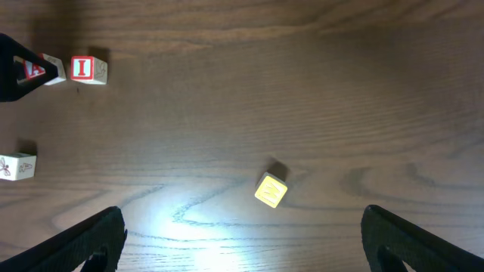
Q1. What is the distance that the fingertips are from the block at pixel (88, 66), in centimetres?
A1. 31.0 centimetres

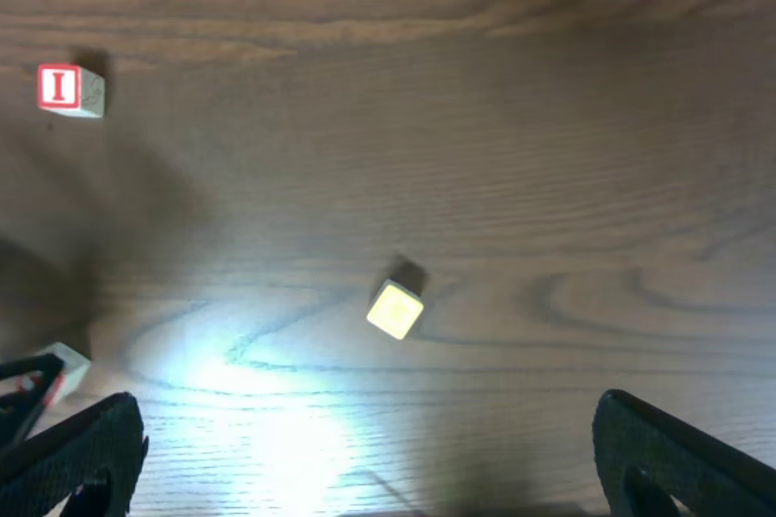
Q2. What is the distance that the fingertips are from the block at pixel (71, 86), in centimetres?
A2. 33.9 centimetres

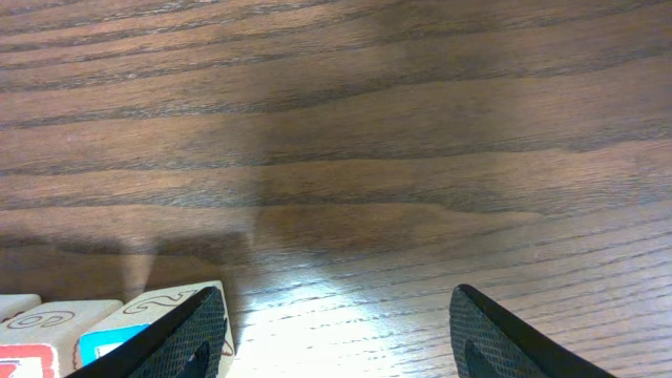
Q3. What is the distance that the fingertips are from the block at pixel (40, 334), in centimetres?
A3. 8.2 centimetres

